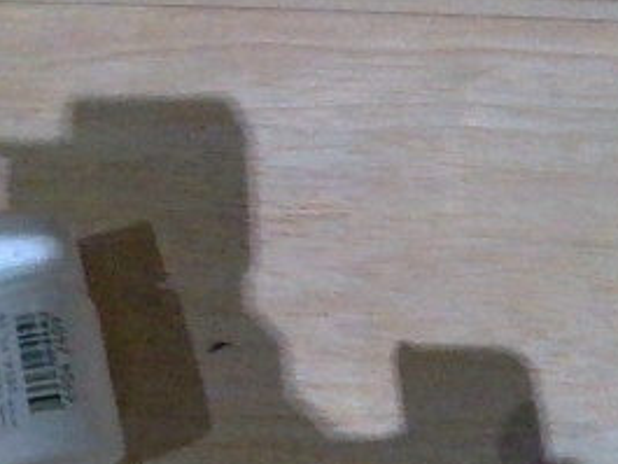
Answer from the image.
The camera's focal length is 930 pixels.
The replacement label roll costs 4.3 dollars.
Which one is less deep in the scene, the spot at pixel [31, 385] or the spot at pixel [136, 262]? The spot at pixel [31, 385]
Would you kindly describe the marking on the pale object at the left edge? It has a barcode of dark parallel lines with printed digits beside it.
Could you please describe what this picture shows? A pale, shiny object with a printed label sits at the left edge of a light wood-grain surface, next to a brown patch, with dark blocky shadows cast across the surface.
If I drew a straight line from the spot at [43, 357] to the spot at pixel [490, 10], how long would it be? 6.2 in
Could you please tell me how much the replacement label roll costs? 4.3 dollars
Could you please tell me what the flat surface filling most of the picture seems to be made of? Wood or wood laminate
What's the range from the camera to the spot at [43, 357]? 7.5 in
